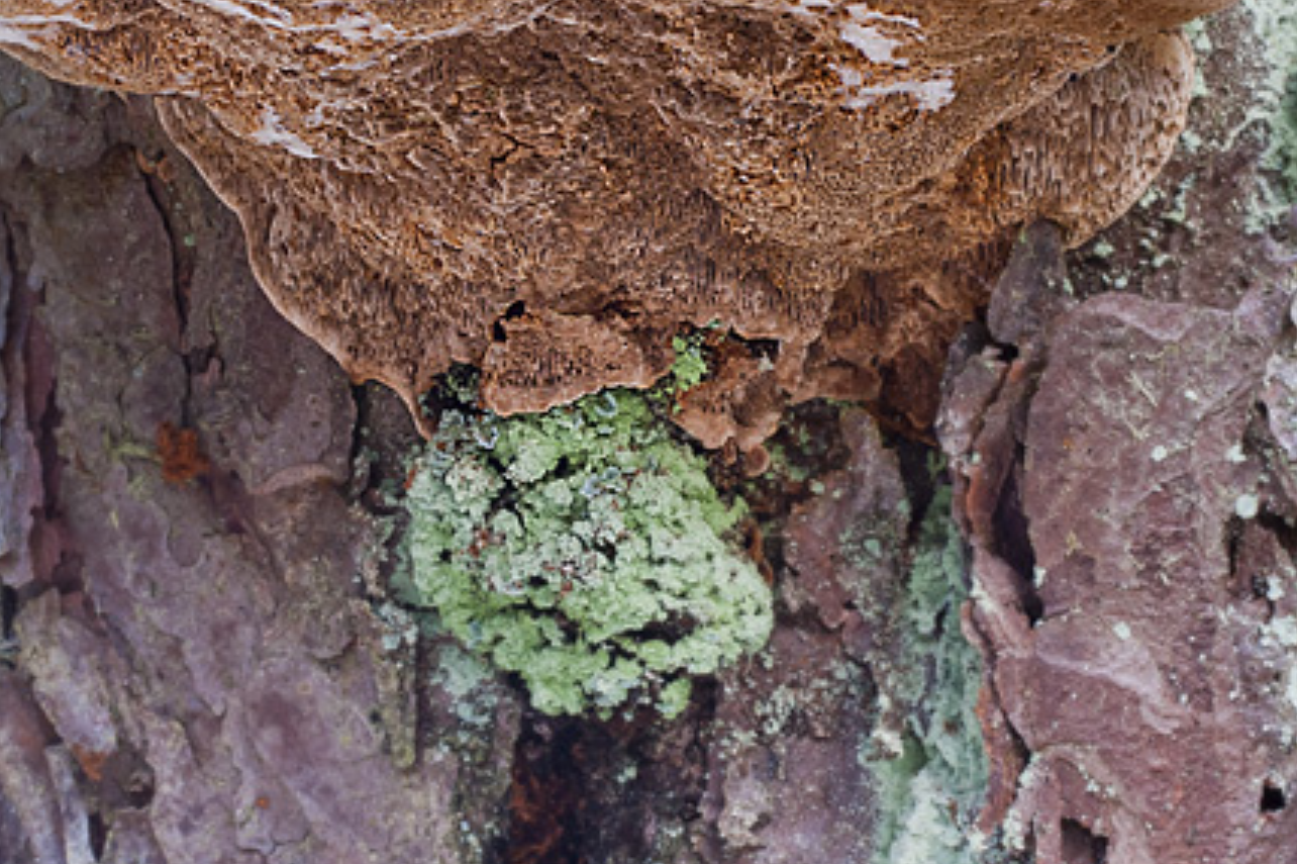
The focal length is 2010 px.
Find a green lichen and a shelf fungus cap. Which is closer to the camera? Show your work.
Green lichen: at (583, 553), depth ~ 19.5 cm
Shelf fungus cap: at (592, 92), depth ~ 16.4 cm
Comparison: 16.4 < 19.5
Answer: shelf fungus cap
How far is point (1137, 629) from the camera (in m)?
0.183
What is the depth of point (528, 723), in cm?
20.6
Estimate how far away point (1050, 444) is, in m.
0.185
